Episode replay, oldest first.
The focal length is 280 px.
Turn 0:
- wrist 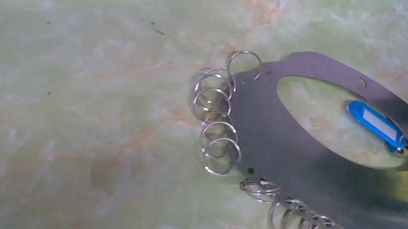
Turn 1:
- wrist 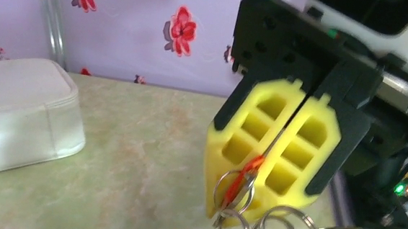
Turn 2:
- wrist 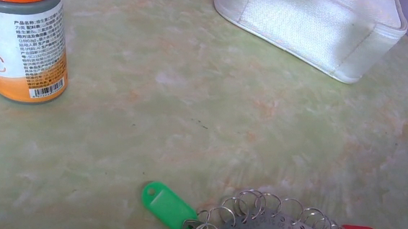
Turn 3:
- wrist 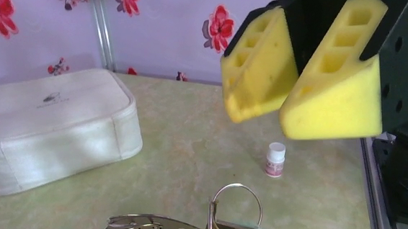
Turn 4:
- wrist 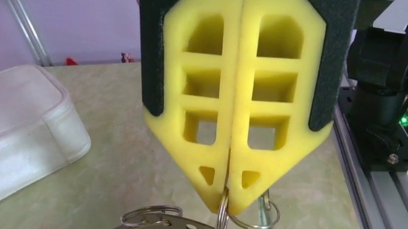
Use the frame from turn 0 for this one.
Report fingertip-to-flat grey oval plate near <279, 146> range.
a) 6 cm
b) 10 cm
b
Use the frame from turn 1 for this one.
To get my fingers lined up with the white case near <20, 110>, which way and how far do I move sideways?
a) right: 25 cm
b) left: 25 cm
b
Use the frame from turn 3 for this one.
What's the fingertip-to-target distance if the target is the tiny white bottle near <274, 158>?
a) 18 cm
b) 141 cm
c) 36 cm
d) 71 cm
c
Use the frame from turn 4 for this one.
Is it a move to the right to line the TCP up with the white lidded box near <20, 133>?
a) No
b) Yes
a
